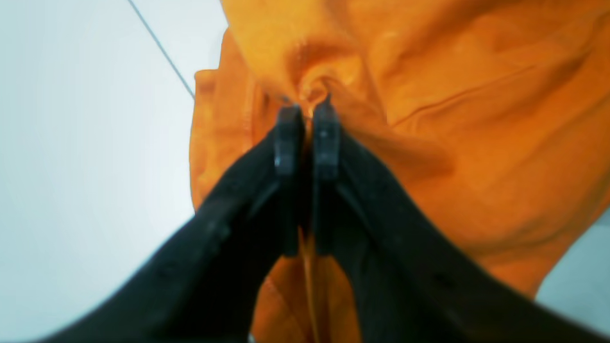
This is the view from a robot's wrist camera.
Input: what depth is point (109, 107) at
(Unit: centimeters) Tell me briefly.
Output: The estimated depth of point (109, 107) from the camera is 19.3cm.
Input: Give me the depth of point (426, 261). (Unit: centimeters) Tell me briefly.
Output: In this image, the depth of point (426, 261) is roughly 6.2cm.
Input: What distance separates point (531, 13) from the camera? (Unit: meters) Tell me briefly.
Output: Measured from the camera, point (531, 13) is 0.178m away.
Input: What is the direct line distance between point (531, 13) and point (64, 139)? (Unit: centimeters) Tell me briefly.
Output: The distance from point (531, 13) to point (64, 139) is 26.0cm.
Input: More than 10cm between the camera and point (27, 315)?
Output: yes
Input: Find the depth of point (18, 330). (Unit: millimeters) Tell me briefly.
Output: Along the camera's viewing axis, point (18, 330) is 172mm out.
